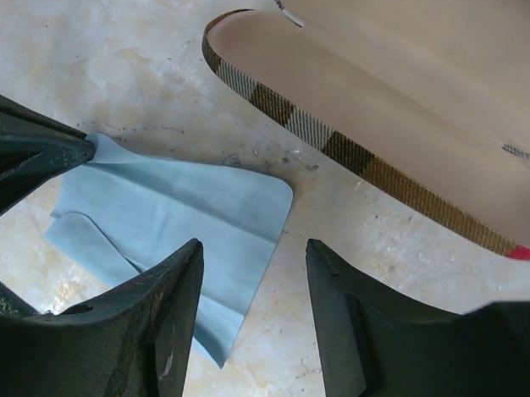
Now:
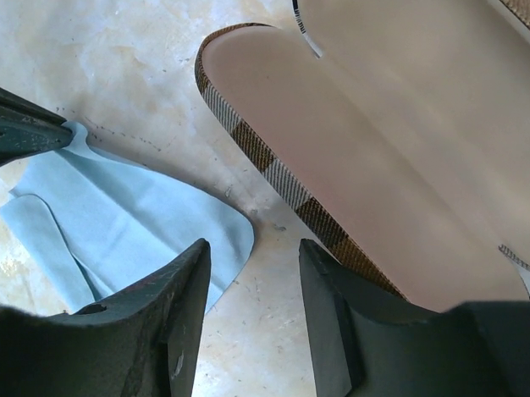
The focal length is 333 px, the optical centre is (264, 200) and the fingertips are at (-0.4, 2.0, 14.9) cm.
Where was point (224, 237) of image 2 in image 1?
[263, 195]
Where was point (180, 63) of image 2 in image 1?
[182, 47]
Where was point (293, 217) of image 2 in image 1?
[321, 156]
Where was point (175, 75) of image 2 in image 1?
[180, 60]
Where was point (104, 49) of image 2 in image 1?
[109, 57]
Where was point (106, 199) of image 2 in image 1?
[142, 192]
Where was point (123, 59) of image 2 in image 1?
[128, 60]
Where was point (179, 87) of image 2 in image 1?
[187, 69]
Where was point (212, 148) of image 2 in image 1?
[231, 114]
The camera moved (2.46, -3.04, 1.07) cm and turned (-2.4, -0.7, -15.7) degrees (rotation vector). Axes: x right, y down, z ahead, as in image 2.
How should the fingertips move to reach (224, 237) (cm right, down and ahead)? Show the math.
Same point in image 1: (263, 195)
Lens distortion: small
Corrected for the turn = (263, 195) rotated by (2.4, 0.7, 15.7) degrees = (270, 182)
Parallax in y = 182 - 237 = -55 px
Pixels from centre = 182 - 200 = -18 px
Depth = (focal length · move down - pixels from centre · move ahead) / parallax = (333 · (-3.04) - (-18) · 1.07) / (-55) = (-1012.32 - (-19.26)) / (-55) = -993.06 / (-55) = 18.1 cm
Right of the camera = (x - centre x) · depth / focal length = (224 - 264) · 18.1 / 333 = -2.2 cm
Down from the camera = (y - centre y) · depth / focal length = (237 - 200) · 18.1 / 333 = 2.0 cm
Offset = (right, down, depth) - fingertips = (-2.2, 2.0, 18.1) - (-0.4, 2.0, 14.9) = (-1.8, 0.0, 3.2) cm
Between the fingers? no
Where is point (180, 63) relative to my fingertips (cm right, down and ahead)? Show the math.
Same point in image 1: (182, 47)
Lens distortion: small
Corrected for the turn = (182, 47) rotated by (2.4, 0.7, 15.7) degrees = (232, 14)
Parallax in x = 232 - 180 = 52 px
Pixels from centre = 232 - 264 = -32 px
Depth = (focal length · move right - pixels from centre · move ahead) / parallax = (333 · 2.46 - (-32) · 1.07) / 52 = (819.18 - (-34.24)) / 52 = 853.42 / 52 = 16.4 cm
Right of the camera = (x - centre x) · depth / focal length = (180 - 264) · 16.4 / 333 = -4.1 cm
Down from the camera = (y - centre y) · depth / focal length = (63 - 200) · 16.4 / 333 = -6.7 cm
Offset = (right, down, depth) - fingertips = (-4.1, -6.7, 16.4) - (-0.4, 2.0, 14.9) = (-3.7, -8.7, 1.5) cm
Between the fingers? no
